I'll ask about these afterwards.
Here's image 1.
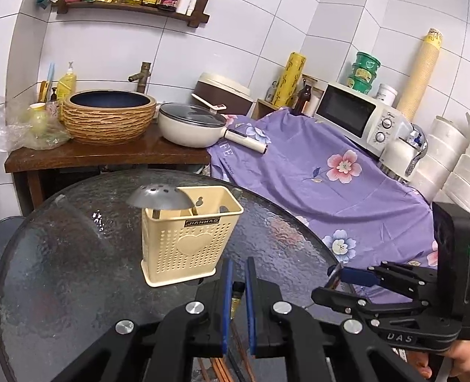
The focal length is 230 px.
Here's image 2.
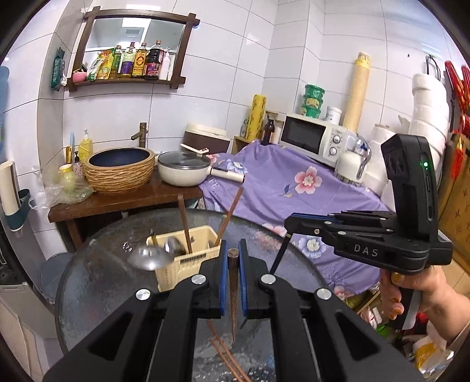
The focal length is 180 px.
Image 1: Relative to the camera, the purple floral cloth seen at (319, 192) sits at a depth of 90.7cm.
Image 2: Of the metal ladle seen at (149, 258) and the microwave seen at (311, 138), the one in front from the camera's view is the metal ladle.
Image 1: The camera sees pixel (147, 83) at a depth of 101.7cm.
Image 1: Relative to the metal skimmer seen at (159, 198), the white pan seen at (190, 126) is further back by 61.1cm.
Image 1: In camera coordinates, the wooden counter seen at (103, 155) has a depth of 66.2cm.
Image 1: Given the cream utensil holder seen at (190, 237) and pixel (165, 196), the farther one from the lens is the cream utensil holder seen at (190, 237).
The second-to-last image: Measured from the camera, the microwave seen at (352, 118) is 99.0cm away.
